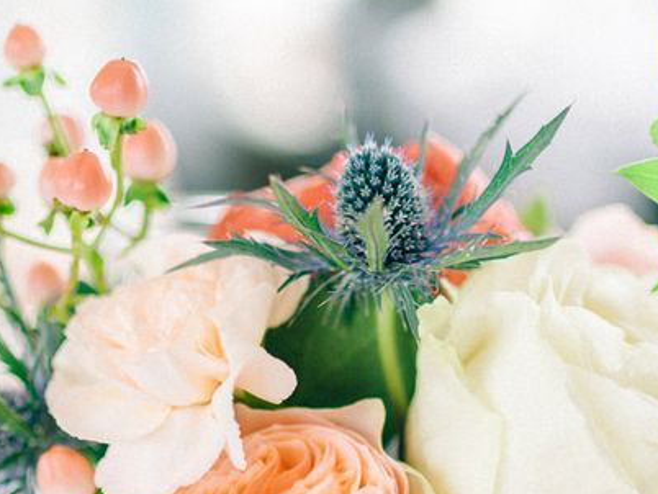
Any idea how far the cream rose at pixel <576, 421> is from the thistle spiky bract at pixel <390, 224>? approximately 6.2 centimetres
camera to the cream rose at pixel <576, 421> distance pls approximately 48.9 centimetres
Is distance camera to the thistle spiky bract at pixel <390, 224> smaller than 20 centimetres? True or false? false
